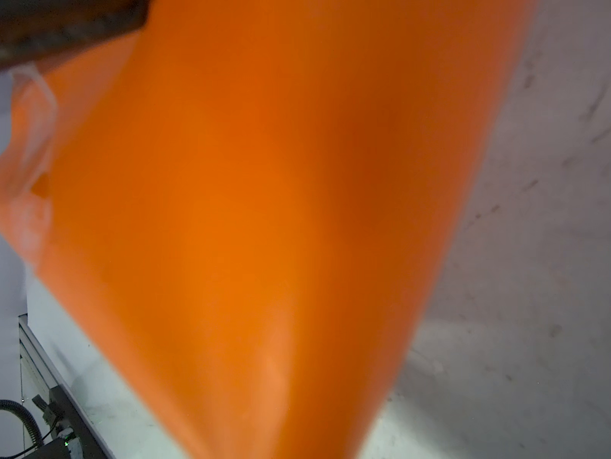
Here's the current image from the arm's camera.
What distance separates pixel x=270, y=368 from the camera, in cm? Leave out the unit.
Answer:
11.3
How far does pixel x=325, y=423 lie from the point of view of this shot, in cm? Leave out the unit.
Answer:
11.0
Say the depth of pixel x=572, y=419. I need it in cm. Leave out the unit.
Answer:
7.8
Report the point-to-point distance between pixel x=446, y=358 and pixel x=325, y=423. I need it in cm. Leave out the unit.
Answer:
5.5
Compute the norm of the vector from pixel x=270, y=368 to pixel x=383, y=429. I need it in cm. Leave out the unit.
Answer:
4.9
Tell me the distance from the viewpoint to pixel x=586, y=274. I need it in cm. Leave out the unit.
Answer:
7.4
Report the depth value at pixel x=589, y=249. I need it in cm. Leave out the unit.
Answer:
7.3
